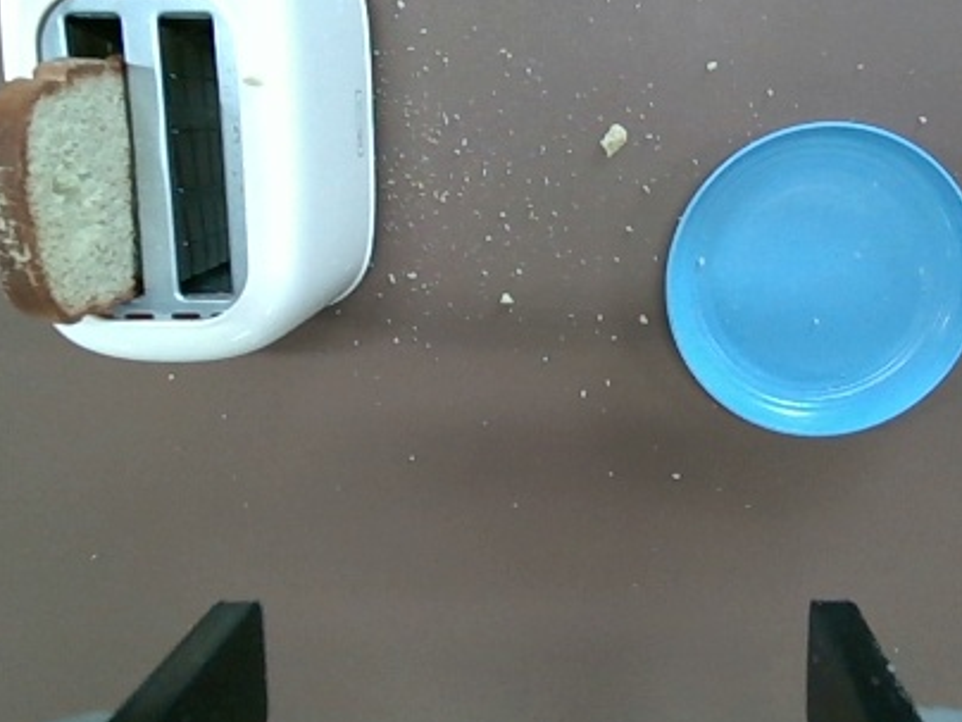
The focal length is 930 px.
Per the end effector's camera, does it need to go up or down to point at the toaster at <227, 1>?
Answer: up
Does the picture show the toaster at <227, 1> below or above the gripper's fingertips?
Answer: above
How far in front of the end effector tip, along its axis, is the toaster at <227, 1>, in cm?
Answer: 25.4 cm
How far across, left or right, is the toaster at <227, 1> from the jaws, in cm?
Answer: left 15.3 cm
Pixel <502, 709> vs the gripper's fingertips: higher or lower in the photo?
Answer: lower
